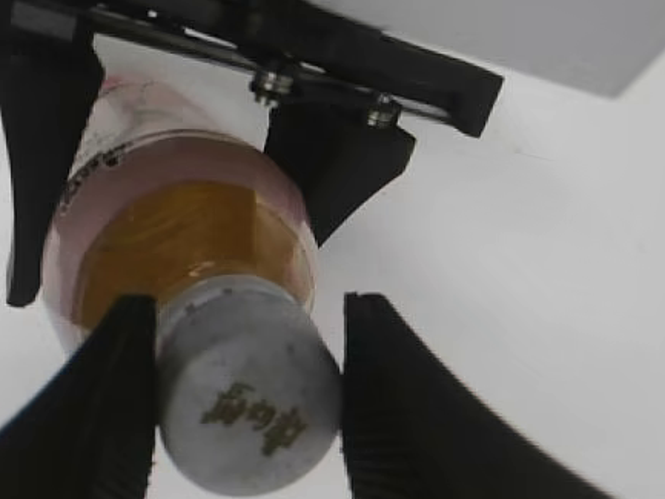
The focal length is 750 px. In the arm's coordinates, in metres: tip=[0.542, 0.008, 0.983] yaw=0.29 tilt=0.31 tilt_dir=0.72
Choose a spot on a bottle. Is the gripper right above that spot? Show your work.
Bottle: at (175, 212)
Where the gripper would land: (253, 357)
Offset right in the image ≈ -0.007 m
Offset up in the image ≈ 0.017 m
Image right, in the arm's axes = (cos(yaw), sin(yaw)) = (cos(0.29), sin(0.29)) = (0.958, 0.286)
Image up, in the arm's axes = (-sin(yaw), cos(yaw)) = (-0.286, 0.958)
Move = offset right × image right + offset up × image up = -0.007 × (0.958, 0.286) + 0.017 × (-0.286, 0.958) = (-0.012, 0.014) m
Target = tip + move = (0.542, 0.008) + (-0.012, 0.014) = (0.530, 0.022) m
Length of the move = √((-0.012)² + 0.014²) = 0.018 m
Lined up (within 0.02 m)? 0.018 < 0.02, so yes
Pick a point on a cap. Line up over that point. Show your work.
Cap: at (248, 372)
Where the gripper would land: (253, 357)
Offset right in the image ≈ -0.005 m
Offset up in the image ≈ 0.005 m
Image right, in the arm's axes = (cos(yaw), sin(yaw)) = (cos(0.29), sin(0.29)) = (0.958, 0.286)
Image up, in the arm's axes = (-sin(yaw), cos(yaw)) = (-0.286, 0.958)
Move = offset right × image right + offset up × image up = -0.005 × (0.958, 0.286) + 0.005 × (-0.286, 0.958) = (-0.006, 0.003) m
Target = tip + move = (0.542, 0.008) + (-0.006, 0.003) = (0.536, 0.011) m
Length of the move = √((-0.006)² + 0.003²) = 0.007 m
Lined up before the move (within 0.02 m)? 0.007 < 0.02, so yes
